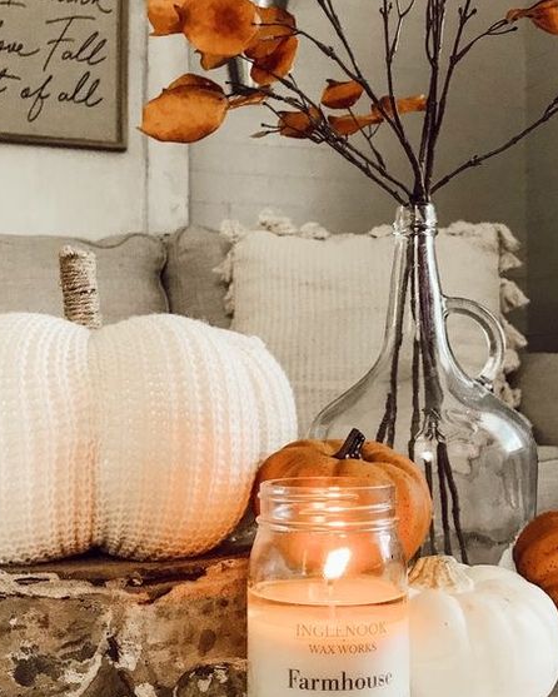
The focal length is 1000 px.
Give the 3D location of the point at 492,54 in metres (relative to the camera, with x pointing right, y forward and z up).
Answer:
(0.66, 3.05, 0.91)

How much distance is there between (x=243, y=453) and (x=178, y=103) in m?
0.22

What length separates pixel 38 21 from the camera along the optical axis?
2.53 metres

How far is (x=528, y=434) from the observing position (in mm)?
717

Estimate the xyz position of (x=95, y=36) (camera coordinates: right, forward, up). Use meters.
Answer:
(-0.48, 2.58, 0.82)

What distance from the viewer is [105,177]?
2567mm

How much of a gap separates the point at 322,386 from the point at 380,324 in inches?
6.7

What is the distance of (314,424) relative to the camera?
74 cm

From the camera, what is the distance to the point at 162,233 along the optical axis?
8.37ft

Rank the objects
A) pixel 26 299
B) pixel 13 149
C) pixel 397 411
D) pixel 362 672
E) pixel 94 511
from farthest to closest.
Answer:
pixel 13 149
pixel 26 299
pixel 397 411
pixel 94 511
pixel 362 672

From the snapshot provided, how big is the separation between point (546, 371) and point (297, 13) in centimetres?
139

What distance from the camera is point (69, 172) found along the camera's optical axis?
2.55m

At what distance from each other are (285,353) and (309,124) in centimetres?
132

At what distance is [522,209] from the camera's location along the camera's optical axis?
3032 millimetres

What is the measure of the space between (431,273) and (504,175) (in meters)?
2.44

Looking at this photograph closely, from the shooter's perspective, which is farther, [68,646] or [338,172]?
[338,172]

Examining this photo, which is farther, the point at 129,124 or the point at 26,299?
the point at 129,124

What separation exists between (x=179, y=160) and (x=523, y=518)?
2016mm

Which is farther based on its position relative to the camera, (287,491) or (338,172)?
(338,172)

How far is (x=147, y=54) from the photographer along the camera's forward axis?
8.61 ft

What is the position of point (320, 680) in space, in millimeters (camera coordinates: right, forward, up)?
(20, 477, -155)

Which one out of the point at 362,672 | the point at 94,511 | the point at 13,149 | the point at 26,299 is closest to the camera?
the point at 362,672

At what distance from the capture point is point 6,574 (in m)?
0.55
